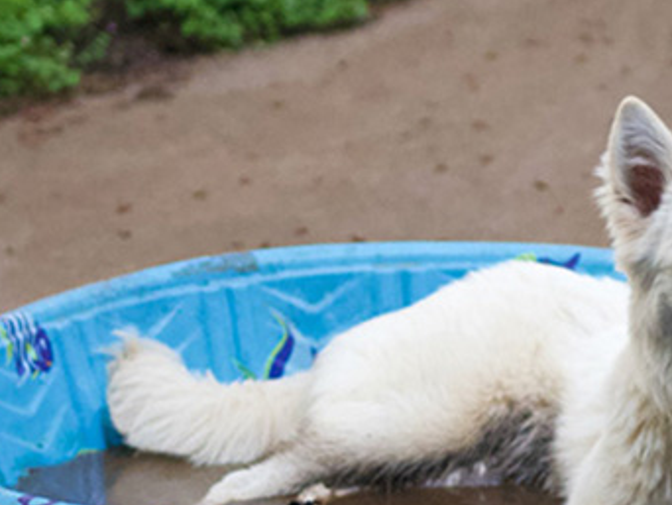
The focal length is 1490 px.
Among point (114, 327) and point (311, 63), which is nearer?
point (114, 327)

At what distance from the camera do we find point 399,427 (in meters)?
4.78

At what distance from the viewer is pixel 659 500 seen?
392 cm

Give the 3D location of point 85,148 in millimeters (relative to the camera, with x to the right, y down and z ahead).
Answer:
(-1517, -631, 9139)

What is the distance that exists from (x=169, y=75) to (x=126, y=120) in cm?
75

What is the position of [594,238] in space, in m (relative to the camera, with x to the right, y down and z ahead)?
(1.28, -0.07, 7.33)

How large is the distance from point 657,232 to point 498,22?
6932 mm

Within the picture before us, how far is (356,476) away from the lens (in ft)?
16.0

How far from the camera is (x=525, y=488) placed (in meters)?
4.87

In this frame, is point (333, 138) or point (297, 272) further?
point (333, 138)

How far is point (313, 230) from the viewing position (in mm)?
7728

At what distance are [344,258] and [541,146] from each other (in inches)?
124

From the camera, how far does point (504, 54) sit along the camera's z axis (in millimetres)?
10081

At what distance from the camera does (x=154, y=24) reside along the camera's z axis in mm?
10571

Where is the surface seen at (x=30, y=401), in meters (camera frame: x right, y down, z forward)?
(-1.07, 0.53, 5.30)

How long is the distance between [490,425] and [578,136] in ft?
13.8

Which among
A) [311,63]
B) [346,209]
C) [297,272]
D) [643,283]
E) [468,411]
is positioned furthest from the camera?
[311,63]

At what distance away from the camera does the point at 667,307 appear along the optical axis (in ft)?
12.3

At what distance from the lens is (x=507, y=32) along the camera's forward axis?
34.0ft

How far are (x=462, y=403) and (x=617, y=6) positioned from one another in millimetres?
6264

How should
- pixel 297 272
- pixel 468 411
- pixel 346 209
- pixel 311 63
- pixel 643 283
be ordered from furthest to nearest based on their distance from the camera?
pixel 311 63 → pixel 346 209 → pixel 297 272 → pixel 468 411 → pixel 643 283

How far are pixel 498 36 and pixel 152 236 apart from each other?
11.7ft

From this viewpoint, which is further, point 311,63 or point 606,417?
point 311,63
